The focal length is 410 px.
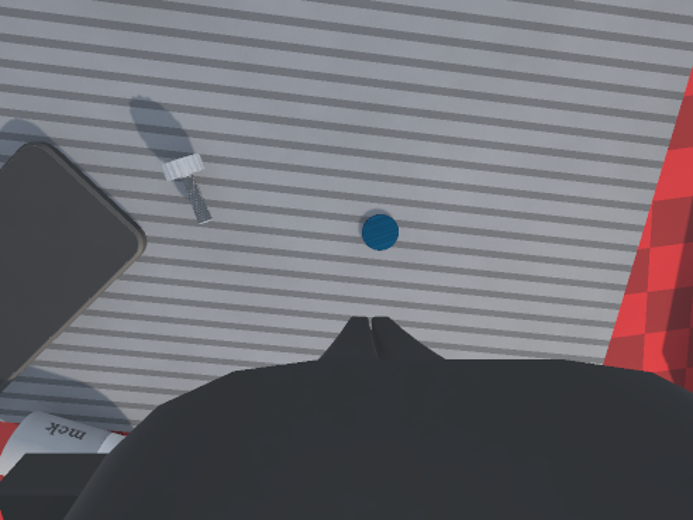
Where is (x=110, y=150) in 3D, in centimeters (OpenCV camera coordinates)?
(-12.0, -5.6, 19.9)

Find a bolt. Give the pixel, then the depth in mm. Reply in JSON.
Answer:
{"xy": [186, 172], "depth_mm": 188}

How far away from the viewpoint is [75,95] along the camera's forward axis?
191 millimetres

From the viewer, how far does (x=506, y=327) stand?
0.243m

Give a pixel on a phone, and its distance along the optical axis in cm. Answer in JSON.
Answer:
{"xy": [4, 279], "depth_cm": 20.7}

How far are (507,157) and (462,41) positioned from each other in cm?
6.2

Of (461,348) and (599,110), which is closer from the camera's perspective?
(599,110)

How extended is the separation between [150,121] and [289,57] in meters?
0.077

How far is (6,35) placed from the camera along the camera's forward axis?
7.12 inches

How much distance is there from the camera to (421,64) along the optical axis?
0.198 m

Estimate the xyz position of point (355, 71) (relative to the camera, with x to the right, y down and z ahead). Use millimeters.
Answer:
(4, -93, 197)

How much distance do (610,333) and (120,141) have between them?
0.954 feet

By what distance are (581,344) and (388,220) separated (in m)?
0.138

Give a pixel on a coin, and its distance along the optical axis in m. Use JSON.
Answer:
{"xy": [381, 231], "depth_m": 0.219}

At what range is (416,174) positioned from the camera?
0.700 feet

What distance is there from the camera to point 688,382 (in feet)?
0.862

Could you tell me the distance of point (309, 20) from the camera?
188 millimetres

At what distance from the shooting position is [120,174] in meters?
0.203
